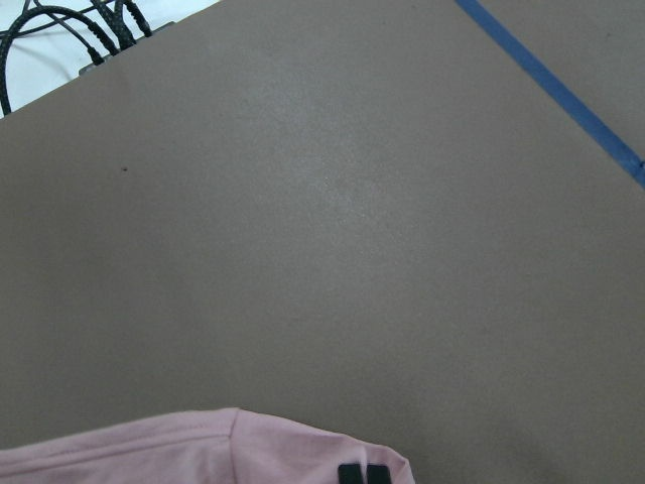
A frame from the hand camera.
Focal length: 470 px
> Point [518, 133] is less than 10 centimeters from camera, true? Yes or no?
No.
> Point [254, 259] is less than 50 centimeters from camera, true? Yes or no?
Yes.
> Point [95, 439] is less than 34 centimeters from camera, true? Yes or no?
Yes.
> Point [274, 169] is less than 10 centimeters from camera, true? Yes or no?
No.
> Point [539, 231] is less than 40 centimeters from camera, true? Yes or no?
Yes.
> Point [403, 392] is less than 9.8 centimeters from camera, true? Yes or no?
No.
